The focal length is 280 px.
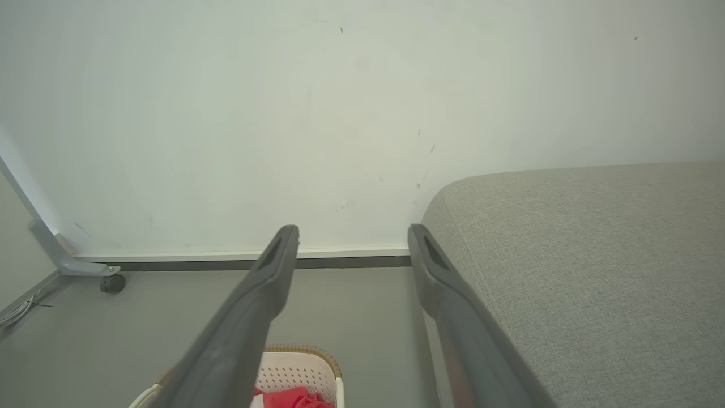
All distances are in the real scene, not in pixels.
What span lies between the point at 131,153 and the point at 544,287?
88.9 centimetres

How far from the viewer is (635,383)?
0.586 feet

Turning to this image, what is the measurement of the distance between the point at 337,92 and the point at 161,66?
1.244 ft

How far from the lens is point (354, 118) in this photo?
0.587m

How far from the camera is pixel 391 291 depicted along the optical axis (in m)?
0.719

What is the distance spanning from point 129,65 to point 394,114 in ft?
1.890

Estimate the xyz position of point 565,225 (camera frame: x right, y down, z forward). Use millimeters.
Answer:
(241, -2, 321)

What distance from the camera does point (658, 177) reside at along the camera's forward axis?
0.372 meters

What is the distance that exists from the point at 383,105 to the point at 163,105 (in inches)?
19.39

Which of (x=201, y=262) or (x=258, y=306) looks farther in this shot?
(x=201, y=262)

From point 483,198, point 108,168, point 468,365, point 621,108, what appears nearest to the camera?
point 468,365

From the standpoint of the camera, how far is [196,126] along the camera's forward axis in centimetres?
62.2

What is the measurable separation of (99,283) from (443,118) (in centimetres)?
110.7

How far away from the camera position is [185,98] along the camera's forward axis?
23.27 inches

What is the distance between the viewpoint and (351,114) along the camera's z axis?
584mm

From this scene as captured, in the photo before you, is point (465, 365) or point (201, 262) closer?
point (465, 365)

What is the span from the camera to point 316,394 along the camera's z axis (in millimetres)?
477

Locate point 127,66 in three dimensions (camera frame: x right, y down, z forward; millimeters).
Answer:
(-504, -346, 563)

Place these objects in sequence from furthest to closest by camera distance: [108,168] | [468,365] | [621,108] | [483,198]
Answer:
[108,168] > [621,108] > [483,198] > [468,365]

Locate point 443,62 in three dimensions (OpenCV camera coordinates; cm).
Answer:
(15.5, -31.6, 52.0)

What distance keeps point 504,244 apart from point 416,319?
373mm

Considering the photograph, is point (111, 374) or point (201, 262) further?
point (201, 262)

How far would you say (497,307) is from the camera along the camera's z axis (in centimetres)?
27.5
